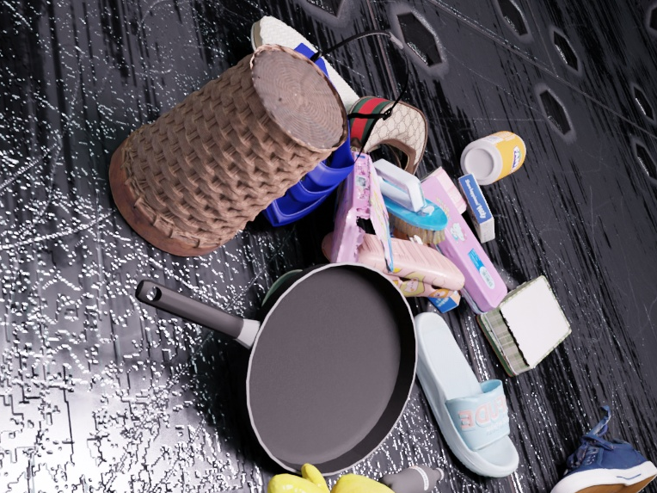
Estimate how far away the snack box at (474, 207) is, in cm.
126.8
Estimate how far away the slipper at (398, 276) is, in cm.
103.4
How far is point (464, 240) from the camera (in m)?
1.139
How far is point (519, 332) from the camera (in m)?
1.258
